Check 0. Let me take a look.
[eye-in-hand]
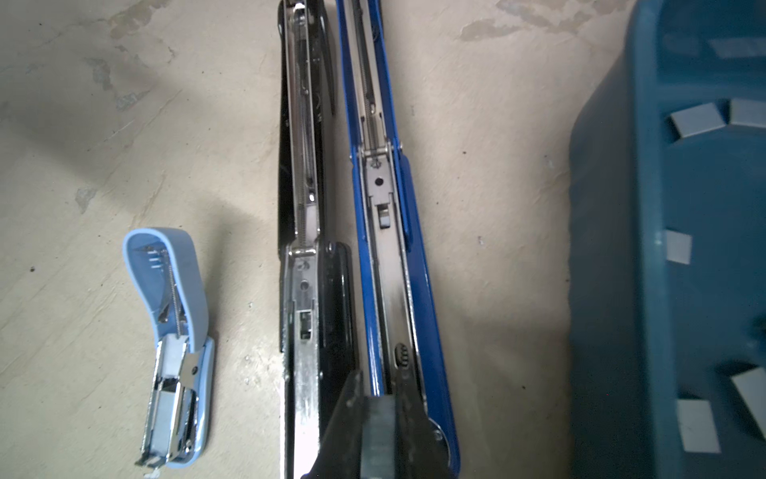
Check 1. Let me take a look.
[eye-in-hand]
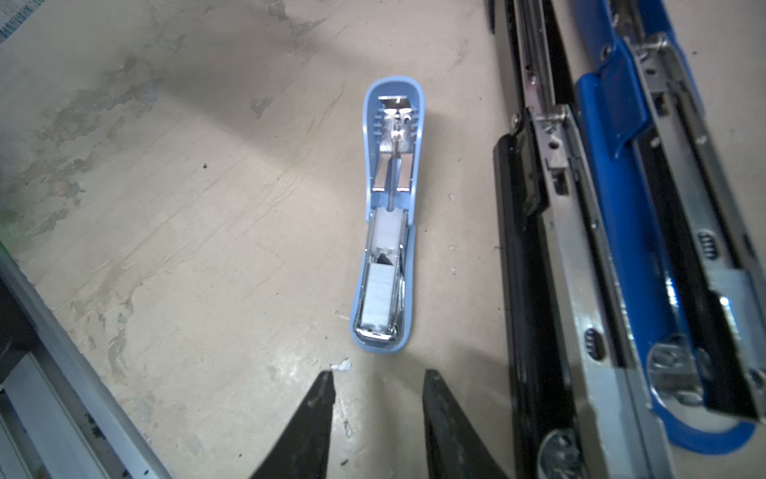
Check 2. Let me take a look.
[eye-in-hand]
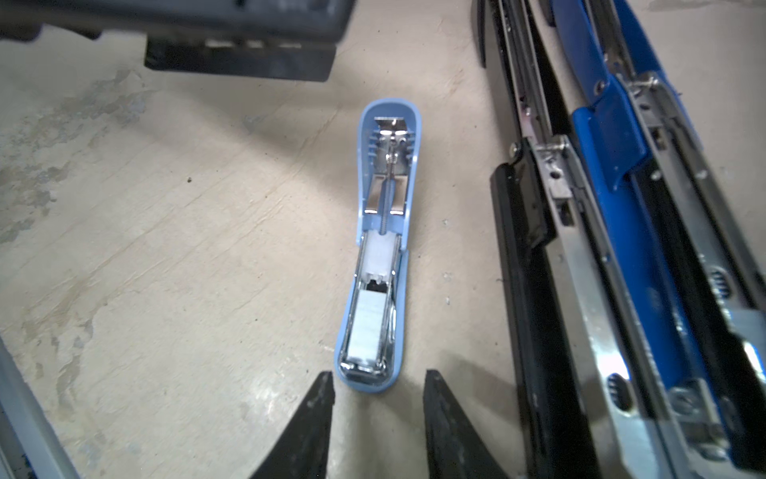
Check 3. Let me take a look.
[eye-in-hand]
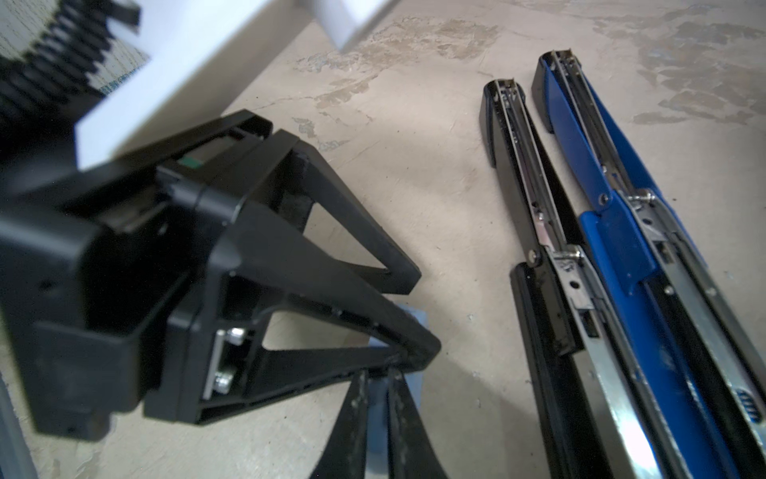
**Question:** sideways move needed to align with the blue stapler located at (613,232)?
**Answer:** right 12.0cm

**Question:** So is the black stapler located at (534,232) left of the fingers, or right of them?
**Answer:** right

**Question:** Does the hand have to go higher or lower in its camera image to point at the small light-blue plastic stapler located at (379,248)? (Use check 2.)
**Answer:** up

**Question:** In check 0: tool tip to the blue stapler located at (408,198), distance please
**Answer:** approx. 8.0cm

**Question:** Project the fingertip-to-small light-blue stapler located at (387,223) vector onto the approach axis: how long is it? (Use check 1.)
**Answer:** approx. 5.3cm

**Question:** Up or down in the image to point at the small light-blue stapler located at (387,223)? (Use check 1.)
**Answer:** up

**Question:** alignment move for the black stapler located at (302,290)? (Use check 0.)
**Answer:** left 3.2cm and up 1.3cm

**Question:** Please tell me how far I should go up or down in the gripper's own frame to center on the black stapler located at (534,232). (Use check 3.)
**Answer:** up 2.8cm

